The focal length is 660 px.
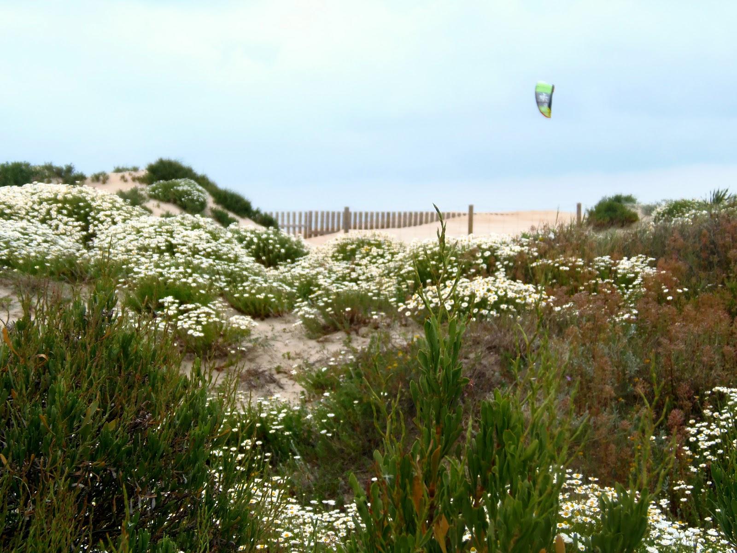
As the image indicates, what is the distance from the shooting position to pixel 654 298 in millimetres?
7945

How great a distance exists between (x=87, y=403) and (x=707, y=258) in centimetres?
896

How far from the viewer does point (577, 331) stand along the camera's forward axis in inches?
260

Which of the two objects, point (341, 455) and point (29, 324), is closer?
point (29, 324)

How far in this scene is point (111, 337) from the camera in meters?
3.04

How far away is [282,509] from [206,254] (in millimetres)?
8599

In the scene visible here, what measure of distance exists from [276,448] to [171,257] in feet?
18.7

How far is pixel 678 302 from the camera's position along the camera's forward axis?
808 cm

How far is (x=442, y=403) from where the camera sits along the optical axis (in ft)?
6.51

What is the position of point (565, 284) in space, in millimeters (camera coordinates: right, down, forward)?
(2715, 105, 9102)

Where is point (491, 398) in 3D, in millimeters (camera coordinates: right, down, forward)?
(1013, 1002, 5426)

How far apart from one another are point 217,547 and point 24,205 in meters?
11.9

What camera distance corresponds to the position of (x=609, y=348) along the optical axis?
639 centimetres

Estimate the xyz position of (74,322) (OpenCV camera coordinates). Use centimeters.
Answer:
(-137, 22, 307)

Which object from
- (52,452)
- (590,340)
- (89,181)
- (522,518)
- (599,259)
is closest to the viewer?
(522,518)

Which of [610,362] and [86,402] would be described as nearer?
[86,402]

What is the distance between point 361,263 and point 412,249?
1.28 metres

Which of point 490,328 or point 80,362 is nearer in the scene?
point 80,362

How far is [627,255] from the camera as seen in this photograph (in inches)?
404

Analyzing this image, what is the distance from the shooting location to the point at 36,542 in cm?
229

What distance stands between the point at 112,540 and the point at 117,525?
91mm

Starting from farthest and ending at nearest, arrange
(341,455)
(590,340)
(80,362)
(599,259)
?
(599,259) > (590,340) > (341,455) > (80,362)

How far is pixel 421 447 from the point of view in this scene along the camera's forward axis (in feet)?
6.33
